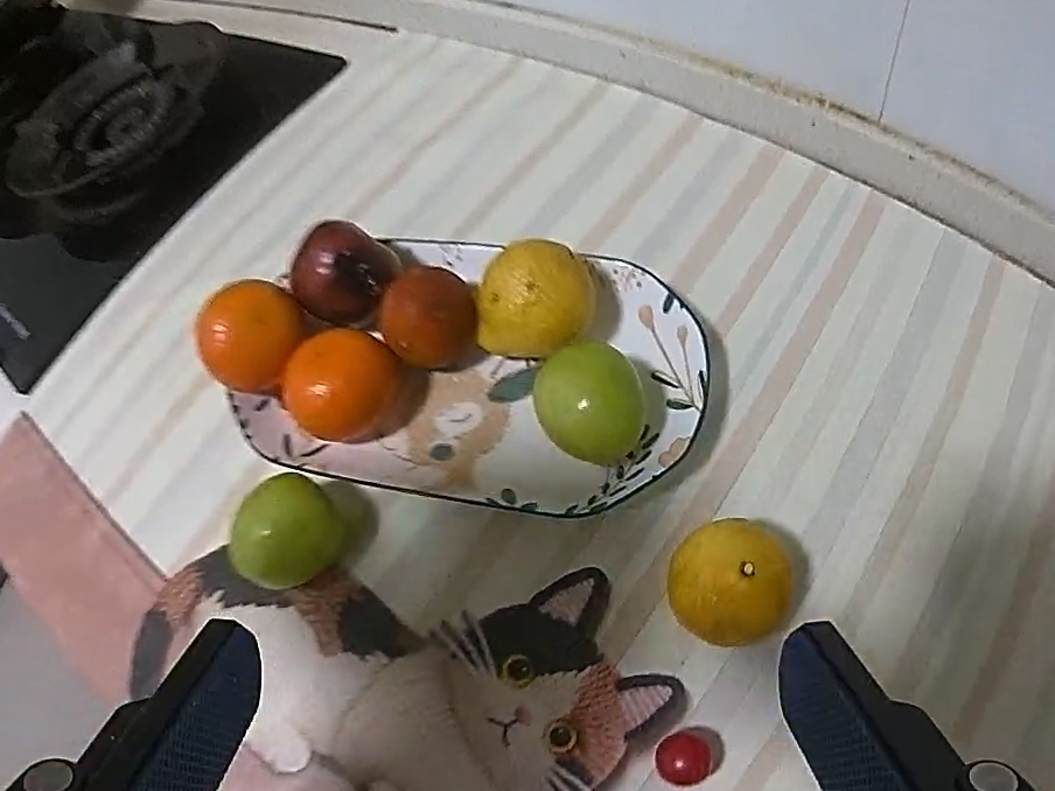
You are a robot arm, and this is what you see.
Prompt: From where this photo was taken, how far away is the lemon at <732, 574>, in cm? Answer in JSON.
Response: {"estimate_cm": 29}

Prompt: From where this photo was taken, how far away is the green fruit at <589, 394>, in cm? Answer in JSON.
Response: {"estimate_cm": 34}

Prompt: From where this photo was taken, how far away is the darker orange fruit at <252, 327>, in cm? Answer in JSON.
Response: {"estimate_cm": 37}

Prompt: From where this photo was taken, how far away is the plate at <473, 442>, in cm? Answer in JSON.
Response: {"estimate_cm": 39}

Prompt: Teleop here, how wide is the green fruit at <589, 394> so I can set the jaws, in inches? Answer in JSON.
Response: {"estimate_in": 2}

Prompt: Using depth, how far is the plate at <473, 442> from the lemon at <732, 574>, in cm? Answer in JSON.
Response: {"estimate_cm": 16}

